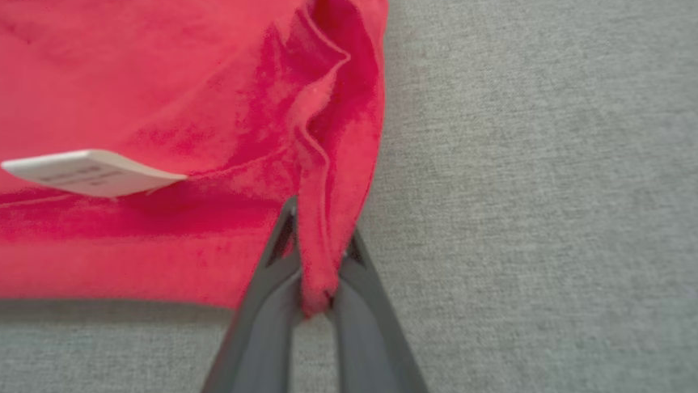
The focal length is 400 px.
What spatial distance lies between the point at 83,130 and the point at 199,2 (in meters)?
0.085

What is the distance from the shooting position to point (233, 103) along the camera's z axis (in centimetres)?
15.4

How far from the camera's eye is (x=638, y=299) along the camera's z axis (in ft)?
0.388

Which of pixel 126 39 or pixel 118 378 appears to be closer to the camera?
pixel 118 378

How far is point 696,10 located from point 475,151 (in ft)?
0.383

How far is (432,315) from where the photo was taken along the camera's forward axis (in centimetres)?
12.2

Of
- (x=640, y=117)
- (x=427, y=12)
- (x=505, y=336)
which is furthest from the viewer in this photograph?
(x=427, y=12)

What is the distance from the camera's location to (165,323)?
0.424ft

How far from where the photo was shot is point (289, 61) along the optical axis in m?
0.155

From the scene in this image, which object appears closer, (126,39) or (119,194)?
(119,194)

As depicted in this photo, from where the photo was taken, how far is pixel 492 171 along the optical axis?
14.1 cm

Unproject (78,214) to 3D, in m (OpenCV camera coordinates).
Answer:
(-0.103, 0.007, 0.142)

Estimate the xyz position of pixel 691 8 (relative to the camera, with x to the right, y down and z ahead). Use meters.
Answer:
(0.140, -0.077, 0.171)

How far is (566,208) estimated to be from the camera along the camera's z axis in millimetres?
132

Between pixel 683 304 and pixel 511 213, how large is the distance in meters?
0.048

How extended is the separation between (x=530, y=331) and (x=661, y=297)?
3.6 cm

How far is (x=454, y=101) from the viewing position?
157mm

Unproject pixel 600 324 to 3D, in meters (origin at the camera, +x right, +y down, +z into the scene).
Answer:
(0.067, 0.034, 0.117)

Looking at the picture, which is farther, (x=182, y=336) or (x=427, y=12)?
(x=427, y=12)

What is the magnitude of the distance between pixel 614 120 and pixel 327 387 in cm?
12.9

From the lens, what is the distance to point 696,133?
0.140m

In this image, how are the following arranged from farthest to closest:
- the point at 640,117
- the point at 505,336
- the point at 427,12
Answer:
1. the point at 427,12
2. the point at 640,117
3. the point at 505,336

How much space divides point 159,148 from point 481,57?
136mm
